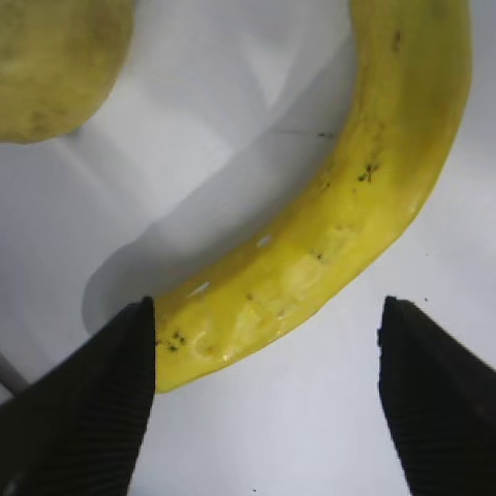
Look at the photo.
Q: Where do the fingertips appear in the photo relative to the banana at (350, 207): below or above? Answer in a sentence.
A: In the photo, the fingertips are below the banana at (350, 207).
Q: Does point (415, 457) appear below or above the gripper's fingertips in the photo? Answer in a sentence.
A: In the photo, point (415, 457) is below the gripper's fingertips.
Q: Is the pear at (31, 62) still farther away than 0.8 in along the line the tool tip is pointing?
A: yes
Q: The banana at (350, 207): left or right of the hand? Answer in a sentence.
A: Horizontally, the banana at (350, 207) is offset from the gripper to the right.
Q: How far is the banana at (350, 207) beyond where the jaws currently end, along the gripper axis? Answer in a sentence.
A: The fingertips would draw level with the banana at (350, 207) after a forward move of 4.2 cm.
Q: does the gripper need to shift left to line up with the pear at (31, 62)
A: yes
